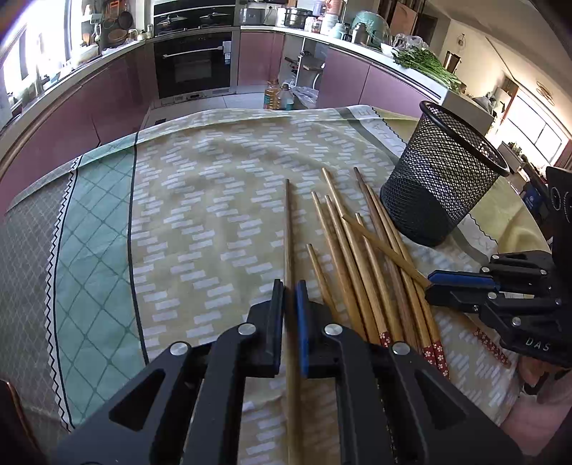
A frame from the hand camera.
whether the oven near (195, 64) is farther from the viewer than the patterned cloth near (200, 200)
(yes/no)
yes
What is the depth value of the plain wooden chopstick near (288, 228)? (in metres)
Approximately 0.155 m.
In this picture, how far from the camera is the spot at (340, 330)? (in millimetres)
It's roughly 80 mm from the lens.
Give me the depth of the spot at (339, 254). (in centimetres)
That's 14.8 cm.
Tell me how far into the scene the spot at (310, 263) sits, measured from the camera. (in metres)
0.144 m.
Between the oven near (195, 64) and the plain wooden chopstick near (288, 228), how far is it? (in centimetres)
228.9 cm or so.
